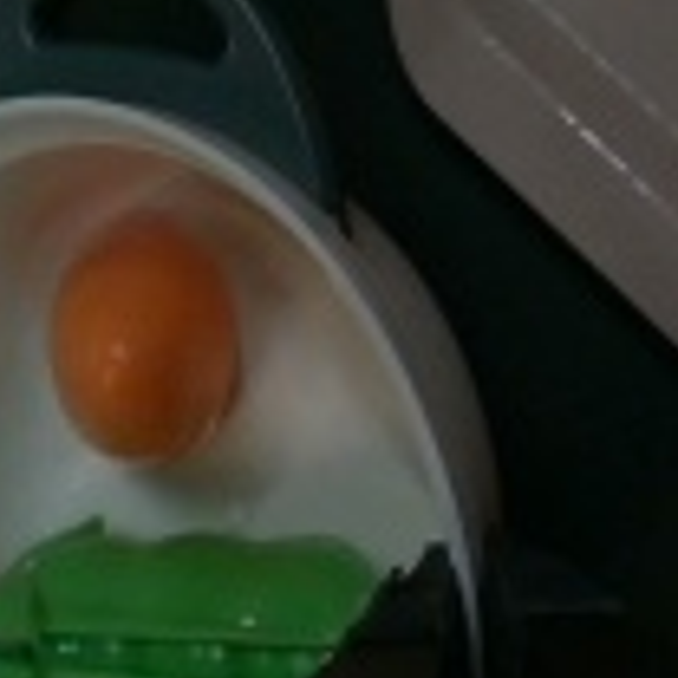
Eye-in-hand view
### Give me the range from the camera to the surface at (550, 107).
15.2 centimetres

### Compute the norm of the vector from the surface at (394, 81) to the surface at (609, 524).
6.5 centimetres

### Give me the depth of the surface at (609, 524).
16.4 centimetres

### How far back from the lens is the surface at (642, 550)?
16.3 centimetres

